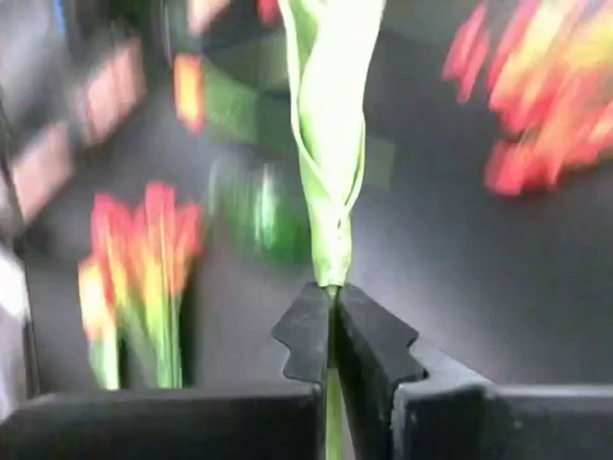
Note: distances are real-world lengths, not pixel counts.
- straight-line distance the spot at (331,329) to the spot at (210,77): 0.584m
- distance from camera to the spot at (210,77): 0.597m
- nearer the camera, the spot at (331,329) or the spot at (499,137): the spot at (331,329)
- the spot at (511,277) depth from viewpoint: 0.264m
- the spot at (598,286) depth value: 0.238m
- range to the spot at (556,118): 0.287m
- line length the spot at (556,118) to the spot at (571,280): 0.116m
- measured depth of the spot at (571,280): 0.246m
